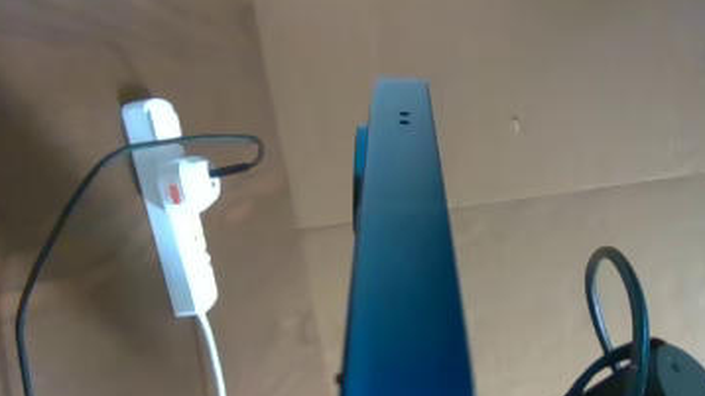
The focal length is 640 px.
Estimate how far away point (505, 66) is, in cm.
90.5
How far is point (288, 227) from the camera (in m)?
0.988
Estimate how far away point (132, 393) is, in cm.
54.1
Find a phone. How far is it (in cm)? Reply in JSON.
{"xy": [404, 306], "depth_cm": 7.4}
